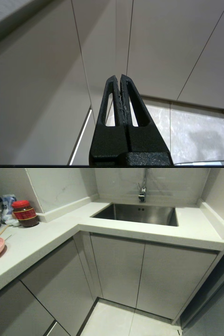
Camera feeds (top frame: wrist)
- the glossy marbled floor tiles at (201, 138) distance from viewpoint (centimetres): 90.4
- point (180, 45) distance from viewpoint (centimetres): 68.2
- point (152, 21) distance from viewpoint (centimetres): 63.1
